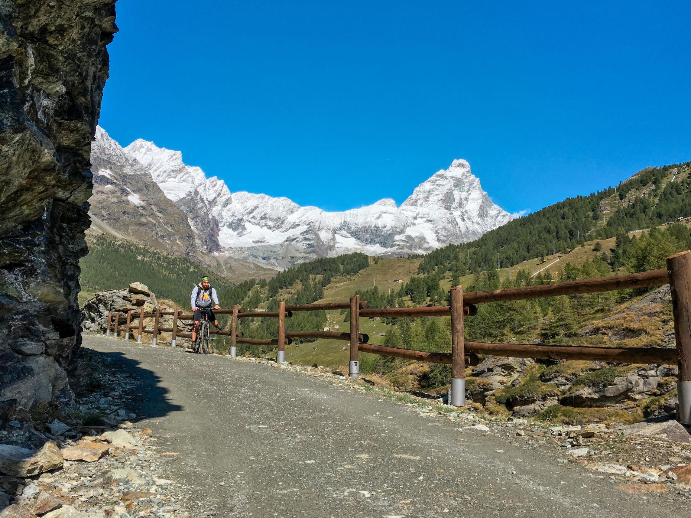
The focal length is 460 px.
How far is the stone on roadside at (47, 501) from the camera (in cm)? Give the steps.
Edges: (37, 494), (59, 507)
True span ≈ 22.6 cm
Span in pixels = √((59 - 37)² + (507 - 494)²) = 26 px
Depth = focal length × true span / span in pixels = 460 × 22.6 / 26 = 399.8 cm
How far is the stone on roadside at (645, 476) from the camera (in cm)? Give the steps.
Edges: (633, 474), (659, 477)
True span ≈ 30.1 cm
Span in pixels = √((659 - 633)² + (477 - 474)²) = 26 px
Depth = focal length × true span / span in pixels = 460 × 30.1 / 26 = 532.5 cm
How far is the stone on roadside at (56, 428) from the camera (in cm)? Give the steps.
Edges: (49, 433), (66, 424)
True span ≈ 25.4 cm
Span in pixels = √((66 - 49)² + (433 - 424)²) = 19 px
Depth = focal length × true span / span in pixels = 460 × 25.4 / 19 = 614.9 cm
